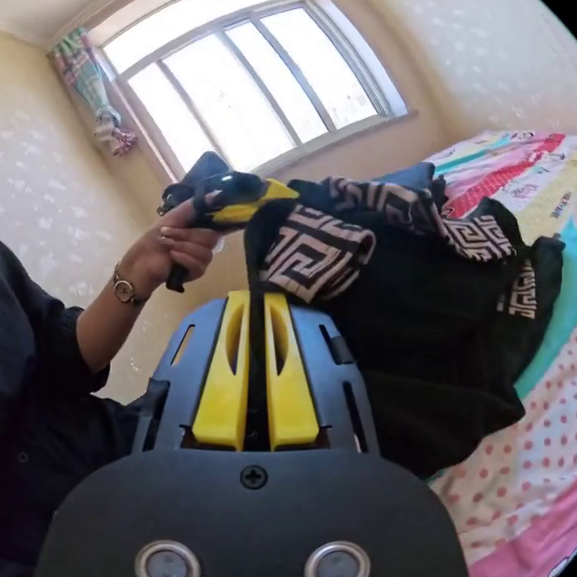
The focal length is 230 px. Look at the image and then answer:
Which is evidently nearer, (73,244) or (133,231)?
(73,244)

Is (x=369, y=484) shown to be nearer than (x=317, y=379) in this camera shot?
Yes

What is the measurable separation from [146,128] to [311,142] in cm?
162.8

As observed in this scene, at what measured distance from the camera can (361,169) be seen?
79.32 inches

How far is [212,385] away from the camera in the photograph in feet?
0.23

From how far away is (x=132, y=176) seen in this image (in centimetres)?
172.4

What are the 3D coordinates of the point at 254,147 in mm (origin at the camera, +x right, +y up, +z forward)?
(-299, 1390, 2053)

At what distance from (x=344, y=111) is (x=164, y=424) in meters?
2.81

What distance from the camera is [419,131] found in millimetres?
1887

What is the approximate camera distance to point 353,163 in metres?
2.00

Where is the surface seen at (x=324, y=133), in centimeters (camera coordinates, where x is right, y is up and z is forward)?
(40.4, 155.2, 206.9)

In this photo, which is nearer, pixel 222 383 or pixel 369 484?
pixel 369 484

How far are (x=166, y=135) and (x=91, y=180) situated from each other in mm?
961

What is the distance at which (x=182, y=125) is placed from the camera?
6.057 feet

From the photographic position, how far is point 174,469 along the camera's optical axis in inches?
1.58

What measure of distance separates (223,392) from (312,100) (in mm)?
2685

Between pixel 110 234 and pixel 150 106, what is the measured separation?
5.095 ft

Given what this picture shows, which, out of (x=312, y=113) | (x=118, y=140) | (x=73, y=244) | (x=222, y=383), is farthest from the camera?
(x=312, y=113)

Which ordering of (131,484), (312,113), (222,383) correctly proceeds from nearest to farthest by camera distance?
(131,484), (222,383), (312,113)

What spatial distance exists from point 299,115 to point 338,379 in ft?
8.48

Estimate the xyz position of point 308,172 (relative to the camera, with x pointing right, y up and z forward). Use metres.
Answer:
(0.208, 1.066, 2.018)

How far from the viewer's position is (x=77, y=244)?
97.9 centimetres

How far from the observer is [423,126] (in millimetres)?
1866
